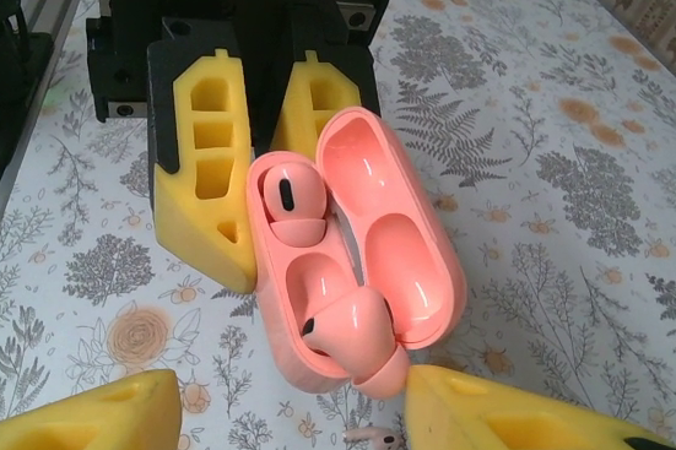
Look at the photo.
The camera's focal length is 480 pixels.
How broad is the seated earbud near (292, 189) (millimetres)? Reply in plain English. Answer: The real width of the seated earbud near (292, 189) is roughly 15 millimetres.
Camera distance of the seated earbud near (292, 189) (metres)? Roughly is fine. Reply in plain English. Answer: The camera is separated from the seated earbud near (292, 189) by 0.11 metres.
